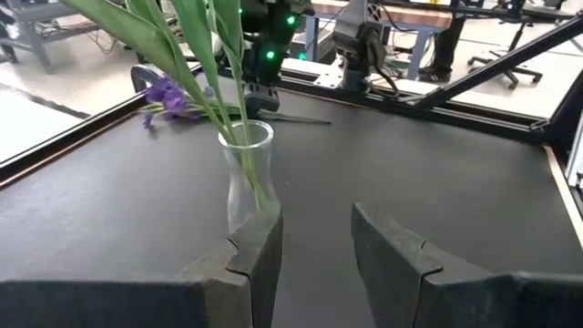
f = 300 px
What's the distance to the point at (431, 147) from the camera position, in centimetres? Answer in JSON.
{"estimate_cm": 49.6}
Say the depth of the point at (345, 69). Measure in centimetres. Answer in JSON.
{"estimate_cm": 59.7}
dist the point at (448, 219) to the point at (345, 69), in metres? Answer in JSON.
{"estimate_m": 0.359}
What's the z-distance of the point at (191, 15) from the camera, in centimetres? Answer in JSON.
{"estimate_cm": 16.7}
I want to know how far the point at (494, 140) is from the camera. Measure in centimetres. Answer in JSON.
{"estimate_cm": 51.7}
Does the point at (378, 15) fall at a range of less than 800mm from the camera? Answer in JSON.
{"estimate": true}
